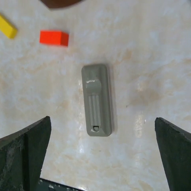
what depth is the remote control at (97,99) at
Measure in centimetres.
31.7
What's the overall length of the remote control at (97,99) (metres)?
0.131
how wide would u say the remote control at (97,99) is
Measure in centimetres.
4.8
